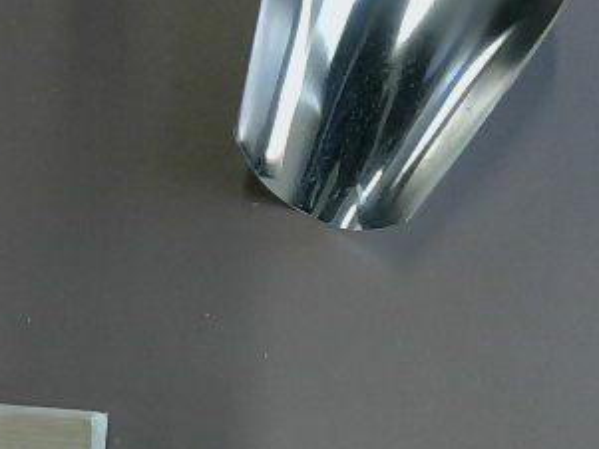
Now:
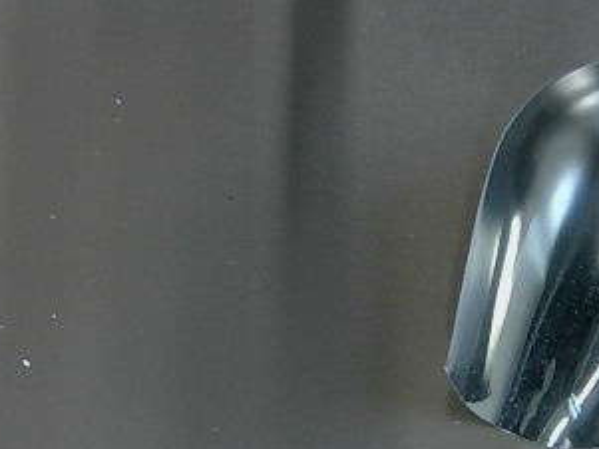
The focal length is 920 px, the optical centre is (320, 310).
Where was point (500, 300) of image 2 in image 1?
[296, 63]
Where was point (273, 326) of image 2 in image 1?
[58, 96]
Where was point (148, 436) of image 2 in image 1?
out of view
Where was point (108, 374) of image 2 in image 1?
out of view
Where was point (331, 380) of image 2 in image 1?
[120, 156]
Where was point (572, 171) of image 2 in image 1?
out of view
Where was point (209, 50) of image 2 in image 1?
out of view
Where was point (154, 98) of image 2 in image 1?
out of view
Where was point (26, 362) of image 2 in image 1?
out of view
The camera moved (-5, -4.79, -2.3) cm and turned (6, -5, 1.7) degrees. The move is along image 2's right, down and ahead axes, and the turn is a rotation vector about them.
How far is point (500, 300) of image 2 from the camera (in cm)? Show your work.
Match in image 1: (296, 63)
Lens distortion: small
Without the rotation = (296, 63) rotated by (-6, 5, -1.7) degrees = (370, 163)
Parallax in y = 163 - 300 = -137 px
Pixels from centre = 163 - 310 = -147 px
Depth = (focal length * move down - pixels from centre * move ahead) / parallax = (920 * (-4.79) - (-147) * (-2.3)) / (-137) = (-4406.8 - 338.1) / (-137) = -4744.9 / (-137) = 34.6 cm
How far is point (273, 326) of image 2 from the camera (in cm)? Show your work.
Match in image 1: (58, 96)
Lens distortion: small
Without the rotation = (58, 96) rotated by (-6, 5, -1.7) degrees = (142, 205)
Parallax in x = 142 - 273 = -131 px
Pixels from centre = 142 - 320 = -178 px
Depth = (focal length * move right - pixels from centre * move ahead) / parallax = (920 * (-5) - (-178) * (-2.3)) / (-131) = (-4600 - 409.4) / (-131) = -5009.4 / (-131) = 38.2 cm
